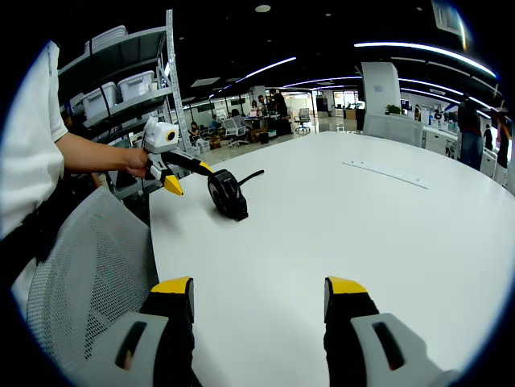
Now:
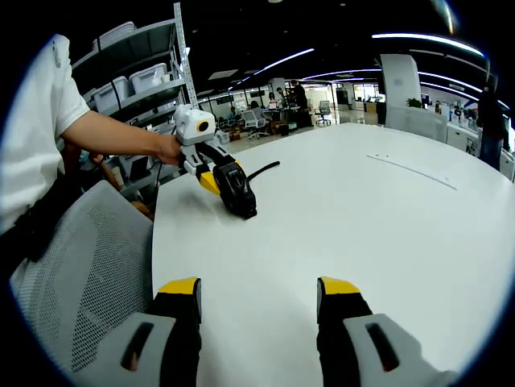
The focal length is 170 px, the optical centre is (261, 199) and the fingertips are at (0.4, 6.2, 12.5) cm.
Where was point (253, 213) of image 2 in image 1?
[245, 215]
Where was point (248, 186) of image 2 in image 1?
[240, 192]
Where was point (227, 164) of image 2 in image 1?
[221, 173]
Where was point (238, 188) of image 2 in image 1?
[232, 193]
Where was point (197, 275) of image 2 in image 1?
[190, 275]
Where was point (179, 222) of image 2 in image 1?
[175, 227]
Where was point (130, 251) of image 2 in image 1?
[132, 256]
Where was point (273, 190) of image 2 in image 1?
[261, 196]
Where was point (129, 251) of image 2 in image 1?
[131, 256]
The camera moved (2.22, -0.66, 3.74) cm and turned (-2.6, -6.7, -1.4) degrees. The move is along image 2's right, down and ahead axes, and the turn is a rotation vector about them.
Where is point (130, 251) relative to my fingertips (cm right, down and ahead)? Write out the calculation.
In image 1: (132, 256)
Lens distortion: too large to triangulate
Estimated depth ≈ 22.4 cm
Right of the camera ≈ -22.9 cm
Down from the camera ≈ 9.3 cm
From the fingertips = (right, down, depth) - fingertips = (-22.9, 9.3, 22.4) - (0.4, 6.2, 12.5) = (-23.3, 3.1, 9.9) cm
Between the fingers? no
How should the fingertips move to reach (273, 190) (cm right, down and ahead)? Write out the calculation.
In image 1: (261, 196)
Lens distortion: small
With the camera's turn undone = (261, 196) rotated by (2.6, 6.7, 1.4) degrees = (281, 188)
Parallax in x = 281 - 273 = 8 px, too small to triangulate
Estimated depth ≈ 34.7 cm
Right of the camera = (x - centre x) · depth / focal length = (273 - 261) · 34.7 / 170 = 2.4 cm
Down from the camera = (y - centre y) · depth / focal length = (190 - 199) · 34.7 / 170 = -1.8 cm
From the fingertips = (right, down, depth) - fingertips = (2.4, -1.8, 34.7) - (0.4, 6.2, 12.5) = (2.0, -8.0, 22.2) cm
Between the fingers? no
